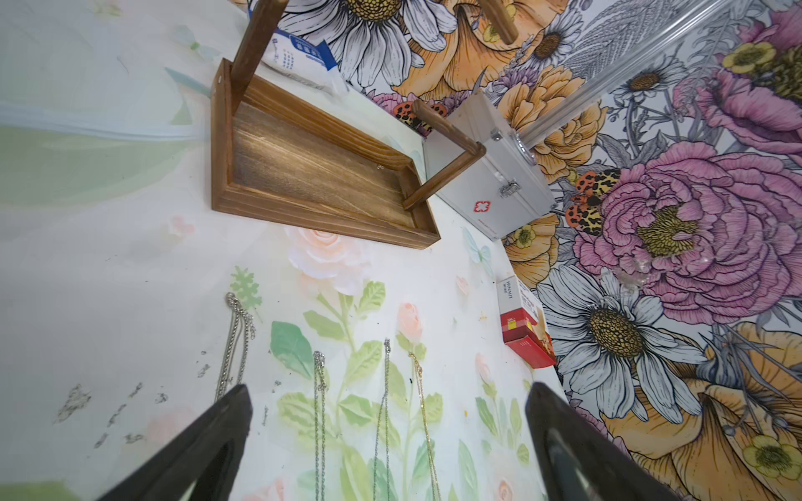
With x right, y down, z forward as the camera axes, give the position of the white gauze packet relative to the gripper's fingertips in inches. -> (-4.8, -11.4, 12.0)
